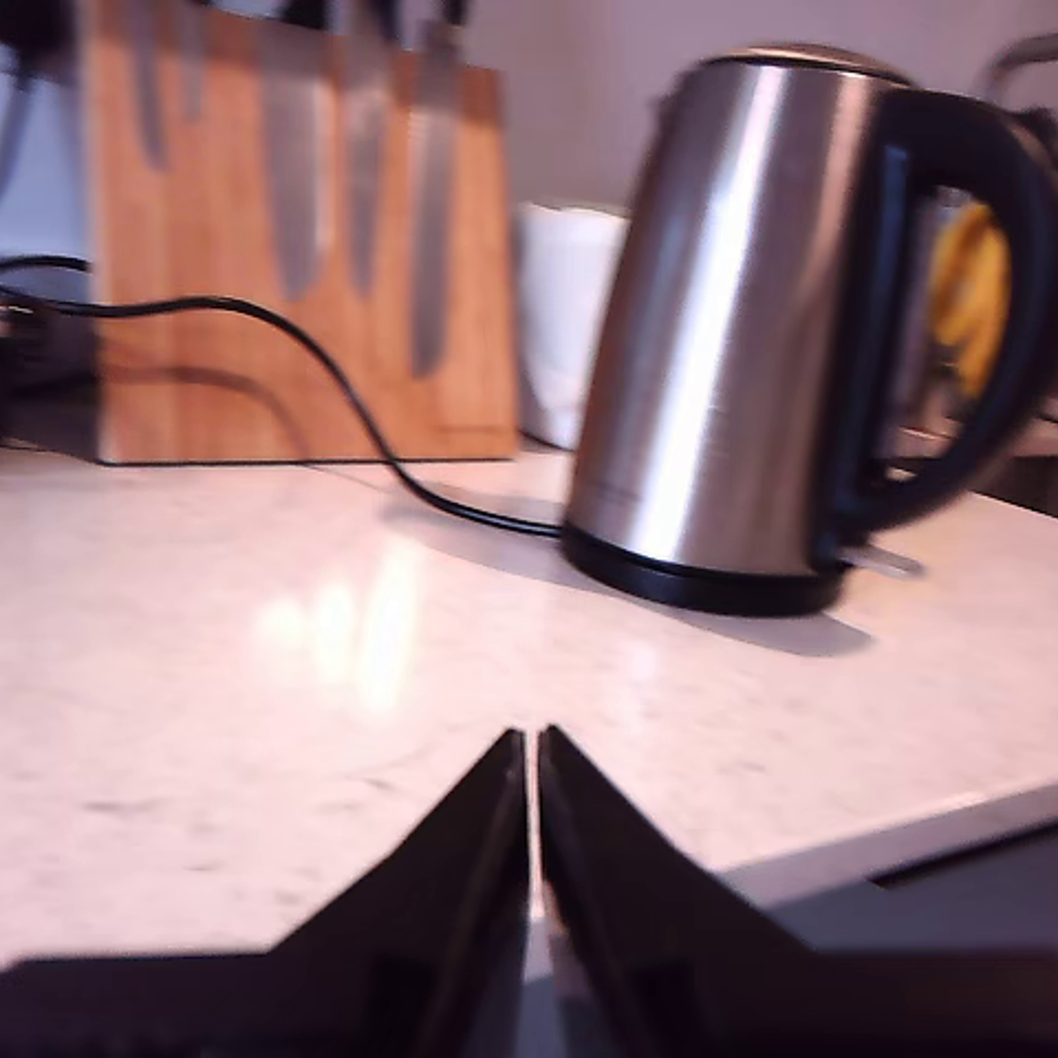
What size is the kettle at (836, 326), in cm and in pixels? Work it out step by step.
True size ≈ 23.7 cm
Edges: (763, 614), (901, 76)
Size in the image = √((901 - 763)² + (614 - 76)²) = 555 px
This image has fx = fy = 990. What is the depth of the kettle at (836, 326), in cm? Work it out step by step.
Depth = focal length × true size / size in the image = 990 × 23.7 / 555 = 42.3 cm
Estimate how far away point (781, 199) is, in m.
0.416
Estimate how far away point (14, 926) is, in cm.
21.9
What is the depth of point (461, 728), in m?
0.330
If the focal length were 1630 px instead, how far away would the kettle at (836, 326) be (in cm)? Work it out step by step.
Depth = focal length × true size / size in the image = 1630 × 23.7 / 555 = 69.6 cm
